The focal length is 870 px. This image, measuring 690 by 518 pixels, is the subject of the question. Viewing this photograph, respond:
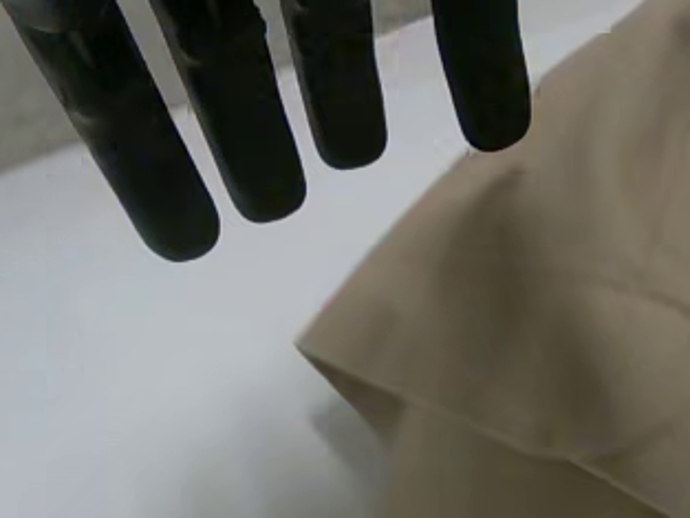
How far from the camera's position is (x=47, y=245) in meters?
0.533

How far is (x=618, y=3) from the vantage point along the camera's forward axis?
0.620 metres

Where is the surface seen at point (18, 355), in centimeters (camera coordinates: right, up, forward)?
(-15.3, -4.7, 43.3)

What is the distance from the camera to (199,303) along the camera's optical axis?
432 millimetres

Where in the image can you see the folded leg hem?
(580, 486)

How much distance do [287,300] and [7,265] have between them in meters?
0.199

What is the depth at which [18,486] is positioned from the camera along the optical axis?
1.180 ft

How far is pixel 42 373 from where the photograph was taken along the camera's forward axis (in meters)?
0.416

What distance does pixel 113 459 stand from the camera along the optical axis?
1.174ft

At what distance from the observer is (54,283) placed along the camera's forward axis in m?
0.488

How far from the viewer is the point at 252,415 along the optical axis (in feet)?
1.171

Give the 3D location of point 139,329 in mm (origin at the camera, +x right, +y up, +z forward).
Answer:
(-96, -35, 427)
